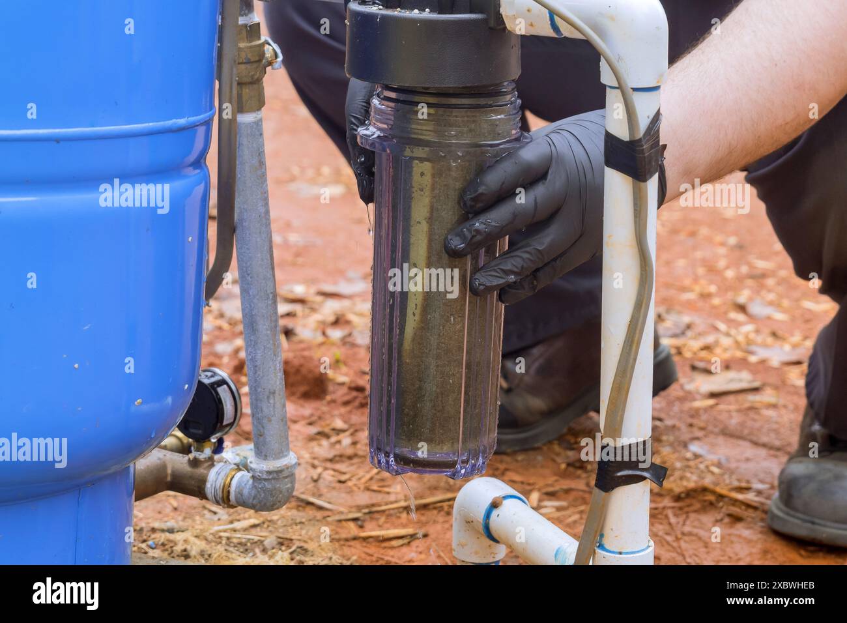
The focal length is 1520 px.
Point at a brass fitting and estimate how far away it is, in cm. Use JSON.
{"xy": [253, 66], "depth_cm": 106.0}
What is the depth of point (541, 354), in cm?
160.8
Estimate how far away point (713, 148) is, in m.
1.129
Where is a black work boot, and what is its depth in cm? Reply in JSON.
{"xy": [558, 386], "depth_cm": 159.6}
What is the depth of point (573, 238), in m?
1.030
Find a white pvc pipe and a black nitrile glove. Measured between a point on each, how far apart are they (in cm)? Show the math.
White pvc pipe: pixel (615, 329), depth ~ 93.7 cm
Black nitrile glove: pixel (541, 208), depth ~ 100.0 cm
Difference across the image ~ 8.8 cm
Depth difference = 100.0 - 93.7 = 6.3 cm
Total distance = sqrt(difference across the image**2 + depth difference**2) = sqrt(8.8**2 + 6.3**2) = 10.8 cm
